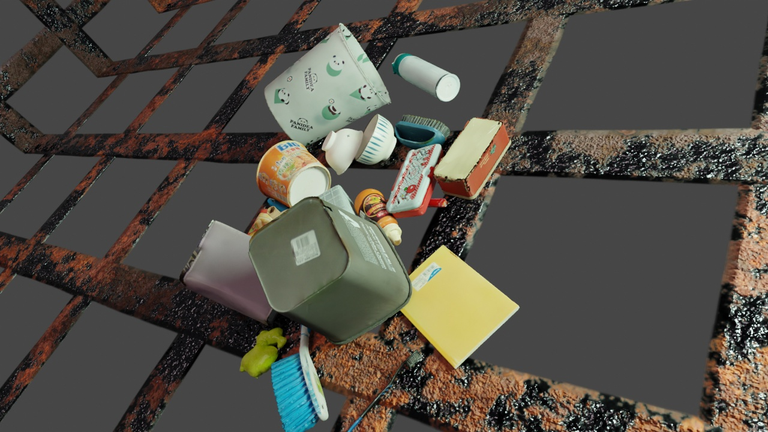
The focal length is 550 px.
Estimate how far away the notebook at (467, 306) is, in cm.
94.9
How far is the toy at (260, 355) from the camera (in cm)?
105.4
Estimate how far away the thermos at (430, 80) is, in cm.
136.9
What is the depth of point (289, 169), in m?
1.22
